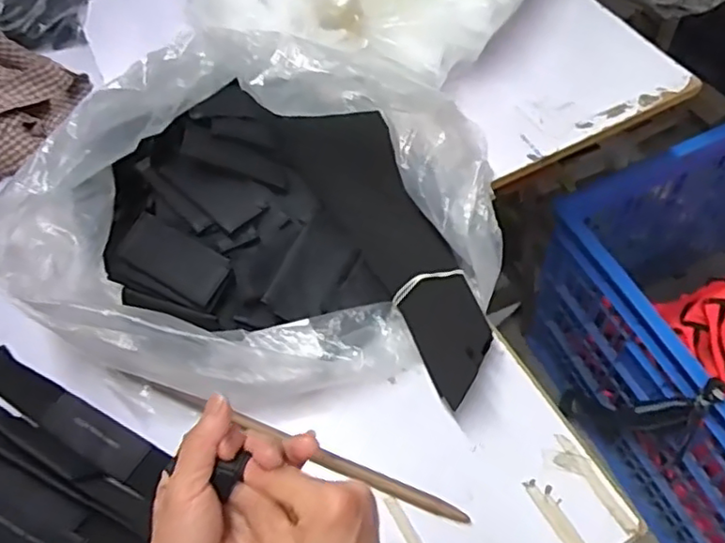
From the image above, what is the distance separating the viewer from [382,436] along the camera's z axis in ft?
1.792

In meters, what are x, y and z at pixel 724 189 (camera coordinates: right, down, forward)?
(0.719, -0.162, 1.174)

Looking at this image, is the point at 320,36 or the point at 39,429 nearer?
the point at 39,429

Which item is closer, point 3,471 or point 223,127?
point 3,471

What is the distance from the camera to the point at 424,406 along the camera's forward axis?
1.787ft

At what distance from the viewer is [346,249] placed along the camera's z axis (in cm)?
59.6

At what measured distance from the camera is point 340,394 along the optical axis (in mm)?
545

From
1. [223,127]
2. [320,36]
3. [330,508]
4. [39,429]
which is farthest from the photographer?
[320,36]

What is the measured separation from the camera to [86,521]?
0.495 m

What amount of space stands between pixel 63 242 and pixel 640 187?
2.894 feet

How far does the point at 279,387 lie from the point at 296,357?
3.0 centimetres

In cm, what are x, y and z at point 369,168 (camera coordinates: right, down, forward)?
(0.8, -10.4, 61.4)

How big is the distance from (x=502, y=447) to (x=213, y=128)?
404 mm

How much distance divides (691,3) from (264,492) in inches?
36.44

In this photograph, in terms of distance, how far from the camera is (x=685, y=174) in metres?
1.064

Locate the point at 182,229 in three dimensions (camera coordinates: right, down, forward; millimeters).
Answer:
(-165, -39, 576)

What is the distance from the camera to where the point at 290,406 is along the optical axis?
1.773 feet

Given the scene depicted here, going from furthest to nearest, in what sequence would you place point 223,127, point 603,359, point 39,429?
point 603,359 > point 223,127 > point 39,429

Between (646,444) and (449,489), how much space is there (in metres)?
0.719

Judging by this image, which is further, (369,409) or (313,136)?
(313,136)

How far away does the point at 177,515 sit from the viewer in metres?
0.333

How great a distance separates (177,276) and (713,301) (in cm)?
93.5

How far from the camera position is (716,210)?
1.227m
